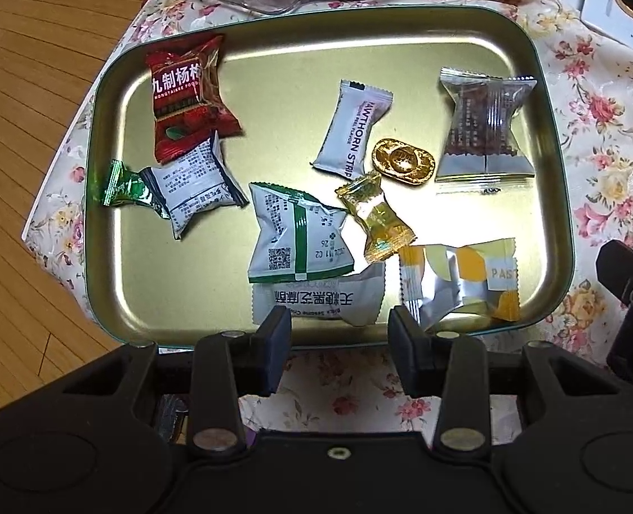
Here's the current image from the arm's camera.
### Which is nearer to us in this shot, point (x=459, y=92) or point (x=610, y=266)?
point (x=610, y=266)

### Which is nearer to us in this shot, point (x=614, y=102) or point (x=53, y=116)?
point (x=614, y=102)

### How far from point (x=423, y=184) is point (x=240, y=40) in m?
approx. 0.161 m

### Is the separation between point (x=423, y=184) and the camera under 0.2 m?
no

